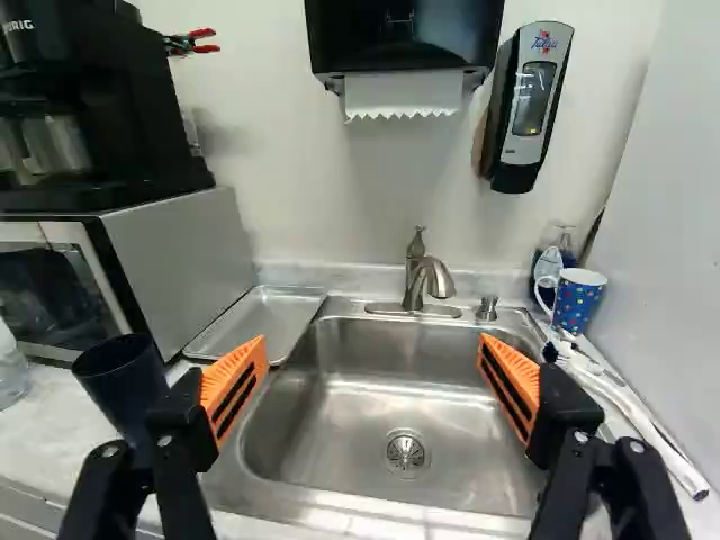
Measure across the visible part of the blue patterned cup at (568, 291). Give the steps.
True span ≈ 13.8 cm
Edges: (557, 330), (576, 267)
Span in pixels = √((576 - 557)² + (330 - 267)²) = 66 px
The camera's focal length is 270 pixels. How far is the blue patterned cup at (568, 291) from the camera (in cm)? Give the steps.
Distance from the camera = focal length × true span / span in pixels = 270 × 13.8 / 66 = 56.5 cm
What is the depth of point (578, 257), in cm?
61.5
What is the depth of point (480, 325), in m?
0.61
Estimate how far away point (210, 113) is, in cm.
62.8
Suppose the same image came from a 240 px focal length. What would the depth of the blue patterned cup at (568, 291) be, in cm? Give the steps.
Distance from the camera = focal length × true span / span in pixels = 240 × 13.8 / 66 = 50.2 cm
